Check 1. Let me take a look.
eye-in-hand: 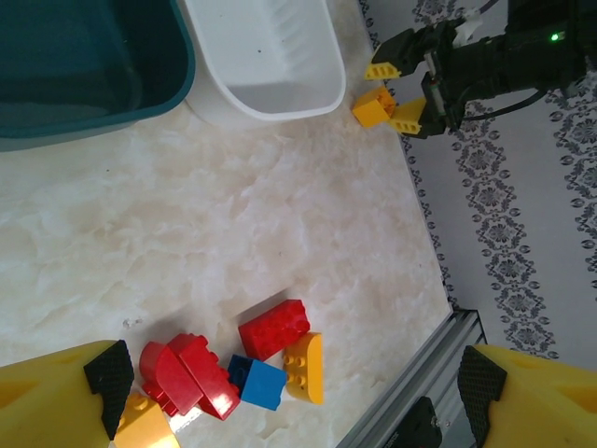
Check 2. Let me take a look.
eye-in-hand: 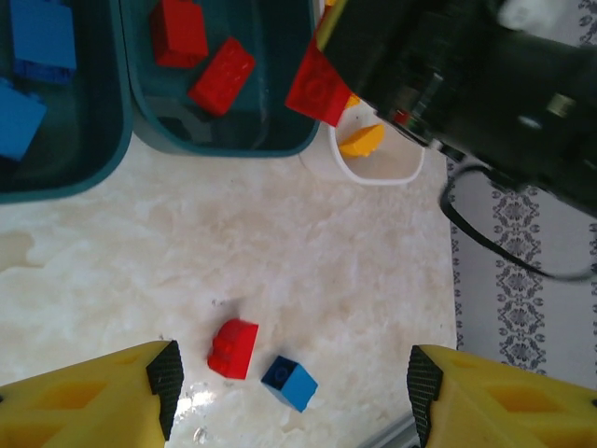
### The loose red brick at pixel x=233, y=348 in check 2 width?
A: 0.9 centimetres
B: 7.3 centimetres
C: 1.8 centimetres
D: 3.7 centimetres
D

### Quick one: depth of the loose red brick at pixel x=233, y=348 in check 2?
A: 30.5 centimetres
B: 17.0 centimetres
A

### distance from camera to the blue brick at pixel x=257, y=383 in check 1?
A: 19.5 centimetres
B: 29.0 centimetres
B

